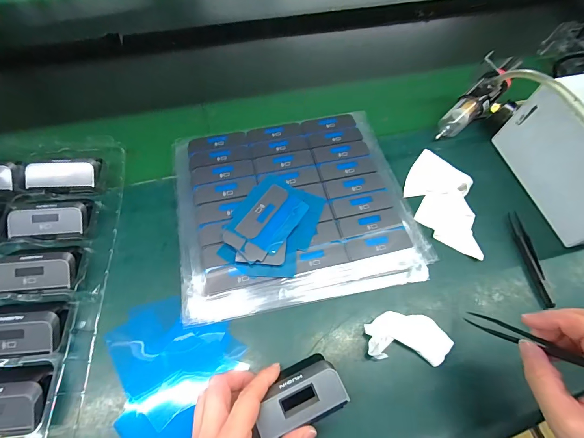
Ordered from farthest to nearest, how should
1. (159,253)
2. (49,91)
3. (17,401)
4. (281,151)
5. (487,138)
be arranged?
(49,91) → (487,138) → (281,151) → (159,253) → (17,401)

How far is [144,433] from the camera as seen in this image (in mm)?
259

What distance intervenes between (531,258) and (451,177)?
12.7cm

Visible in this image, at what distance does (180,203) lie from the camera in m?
0.354

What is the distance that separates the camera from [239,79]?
1.973 ft

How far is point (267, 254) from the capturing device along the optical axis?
0.312 meters

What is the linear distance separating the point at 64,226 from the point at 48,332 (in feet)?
0.365

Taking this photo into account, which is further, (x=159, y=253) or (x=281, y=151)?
(x=281, y=151)

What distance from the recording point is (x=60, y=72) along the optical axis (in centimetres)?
56.9

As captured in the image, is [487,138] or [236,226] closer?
[236,226]

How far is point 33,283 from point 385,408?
35.5 centimetres

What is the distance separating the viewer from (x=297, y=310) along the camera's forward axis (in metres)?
0.308

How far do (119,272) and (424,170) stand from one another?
0.387 metres

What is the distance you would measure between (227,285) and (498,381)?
0.278 meters

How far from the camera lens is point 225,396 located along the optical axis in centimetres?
23.8

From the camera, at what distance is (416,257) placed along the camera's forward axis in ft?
1.084

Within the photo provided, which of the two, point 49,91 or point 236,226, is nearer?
point 236,226

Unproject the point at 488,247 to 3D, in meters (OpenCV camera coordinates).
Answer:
(0.228, 0.034, 0.353)

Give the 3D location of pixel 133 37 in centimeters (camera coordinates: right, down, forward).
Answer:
(-27.8, -31.8, 53.3)

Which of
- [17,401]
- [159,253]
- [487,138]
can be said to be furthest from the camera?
[487,138]

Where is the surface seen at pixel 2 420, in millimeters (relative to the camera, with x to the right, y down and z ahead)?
(-229, 160, 241)

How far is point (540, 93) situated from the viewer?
0.355 m

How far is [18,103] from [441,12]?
863 millimetres
